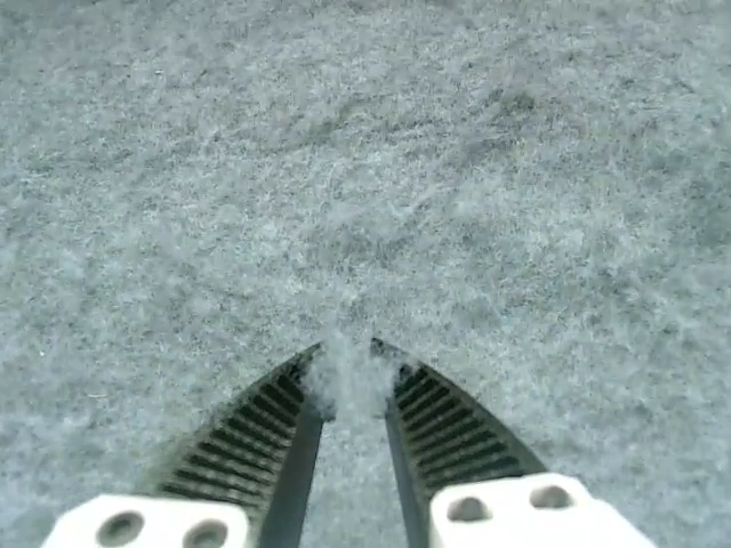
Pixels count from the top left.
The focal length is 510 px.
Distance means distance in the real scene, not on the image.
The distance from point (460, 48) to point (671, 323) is 13.1 cm.
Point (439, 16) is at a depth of 21.7 cm.
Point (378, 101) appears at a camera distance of 20.3 cm.
